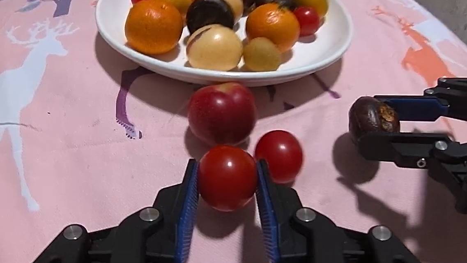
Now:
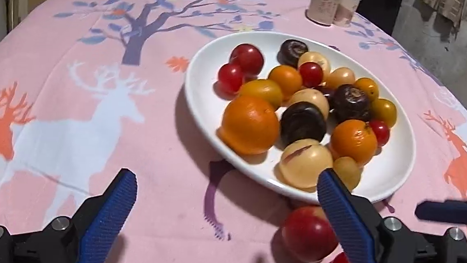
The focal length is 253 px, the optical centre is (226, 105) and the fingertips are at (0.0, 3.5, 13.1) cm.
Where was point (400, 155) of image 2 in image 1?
[334, 37]
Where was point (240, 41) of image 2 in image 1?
out of view
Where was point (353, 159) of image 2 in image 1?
[270, 40]
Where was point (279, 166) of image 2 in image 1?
[187, 57]
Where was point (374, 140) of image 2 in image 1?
[293, 19]
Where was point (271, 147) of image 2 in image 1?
[178, 42]
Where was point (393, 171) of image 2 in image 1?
[326, 50]
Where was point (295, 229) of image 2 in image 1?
[196, 109]
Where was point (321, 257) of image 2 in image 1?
[237, 140]
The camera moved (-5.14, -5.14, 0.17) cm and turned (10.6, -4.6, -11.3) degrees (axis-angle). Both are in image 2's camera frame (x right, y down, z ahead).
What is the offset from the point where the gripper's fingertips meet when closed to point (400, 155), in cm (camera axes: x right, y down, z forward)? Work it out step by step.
In image 1: (334, 37)
Lens distortion: too large to triangulate
Depth by eye ≈ 21.2 cm
Right of the camera ≈ 17.9 cm
Down from the camera ≈ 5.2 cm
From the fingertips = (right, down, depth) − fingertips = (17.9, 5.2, 21.2) − (0.0, 3.5, 13.1) = (17.9, 1.7, 8.1) cm
If I closed now, would that point be between the fingertips? no
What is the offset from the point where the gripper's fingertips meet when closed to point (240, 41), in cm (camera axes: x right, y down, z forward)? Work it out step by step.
In image 1: out of view, so can't triangulate
Depth by eye ≈ 31.4 cm
Right of the camera ≈ 1.8 cm
Down from the camera ≈ -8.1 cm
From the fingertips = (right, down, depth) − fingertips = (1.8, -8.1, 31.4) − (0.0, 3.5, 13.1) = (1.8, -11.6, 18.3) cm
If I closed now, would that point be between the fingertips? no
